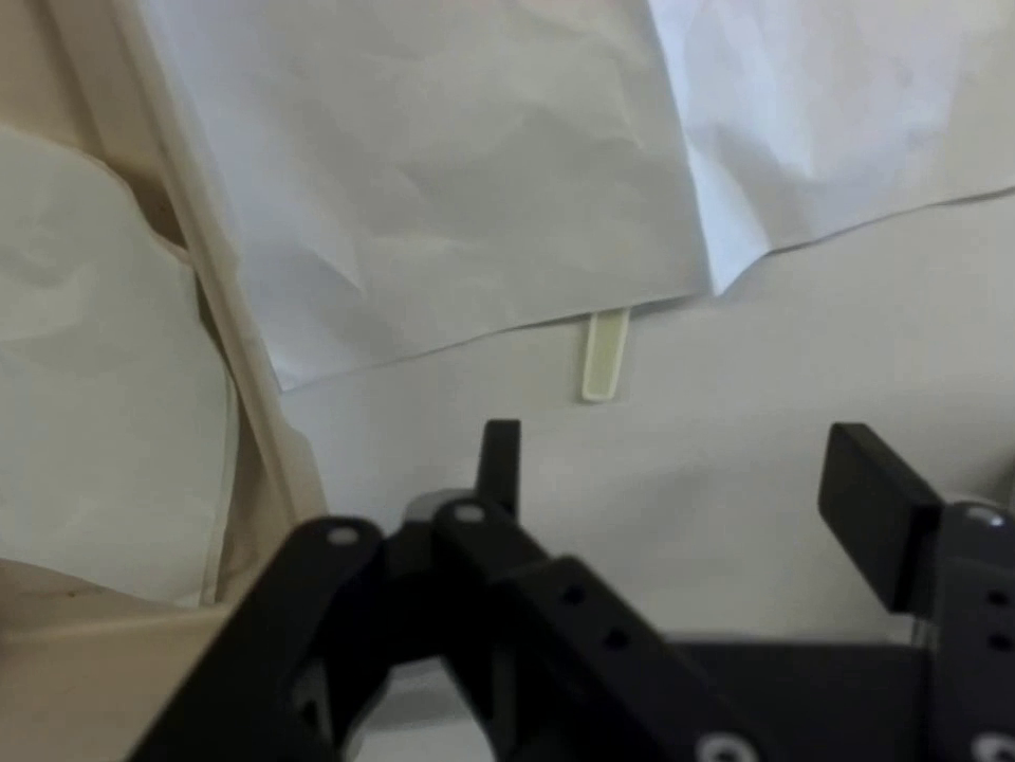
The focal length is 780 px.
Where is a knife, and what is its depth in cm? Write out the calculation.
Pixel: (606, 361)
Opposite edges: (596, 403), (609, 310)
Size in pixels = sqrt((609 - 596)**2 + (403 - 310)**2) = 94 px
Real size ~ 2.6 cm
Distance = focal length * real size / size in pixels = 780 * 2.6 / 94 = 21.6 cm
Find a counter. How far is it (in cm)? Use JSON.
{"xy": [729, 385], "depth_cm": 21.1}
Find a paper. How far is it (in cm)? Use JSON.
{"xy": [480, 180], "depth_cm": 18.3}
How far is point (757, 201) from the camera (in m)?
0.182
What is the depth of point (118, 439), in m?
0.207
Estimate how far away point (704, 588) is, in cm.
24.0
